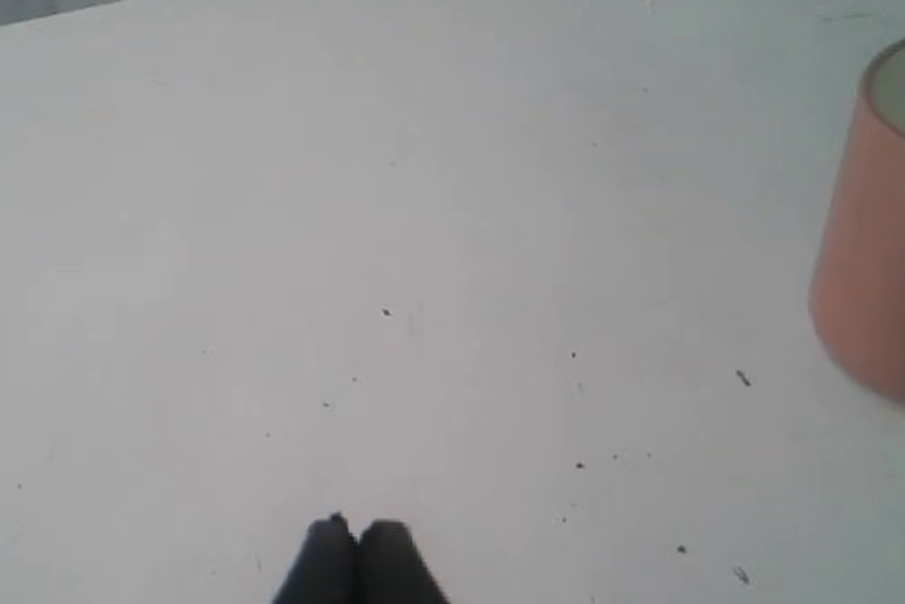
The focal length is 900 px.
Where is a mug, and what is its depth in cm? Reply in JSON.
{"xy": [882, 287], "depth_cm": 25.3}
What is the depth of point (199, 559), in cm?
28.3
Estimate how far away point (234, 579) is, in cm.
27.5
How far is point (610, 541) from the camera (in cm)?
25.8
